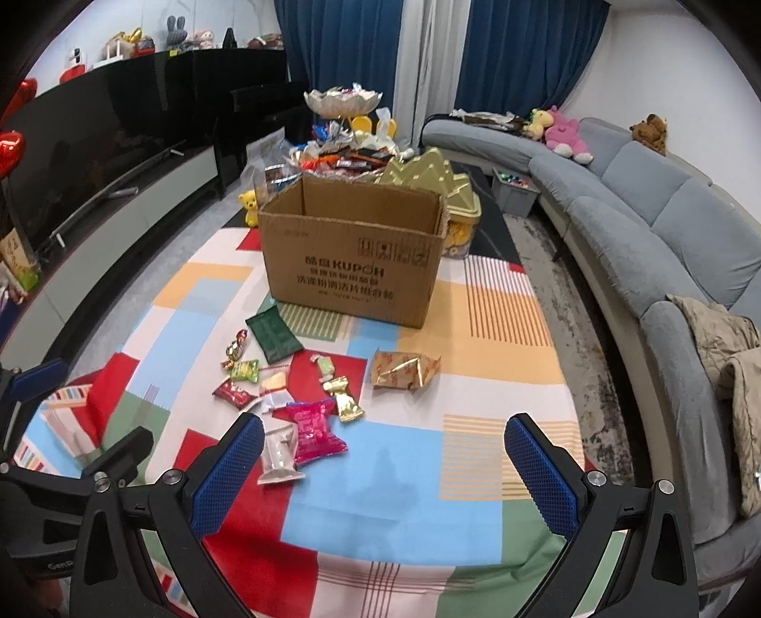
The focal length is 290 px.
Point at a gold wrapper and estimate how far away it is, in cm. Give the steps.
Position in the image: (392, 370)
Edges: (371, 366), (435, 374)
Apparent size = sqrt((435 - 371)^2 + (374 - 366)^2) = 64 px
True size: about 7.7 cm
Distance = focal length * true size / apparent size = 290 * 7.7 / 64 = 34.9 cm
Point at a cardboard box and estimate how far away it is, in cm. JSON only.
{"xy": [345, 247], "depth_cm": 33.4}
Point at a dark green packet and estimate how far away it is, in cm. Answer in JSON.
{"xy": [276, 340], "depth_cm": 37.8}
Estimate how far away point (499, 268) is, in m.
0.54
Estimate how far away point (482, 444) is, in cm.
31.0
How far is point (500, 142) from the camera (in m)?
1.57
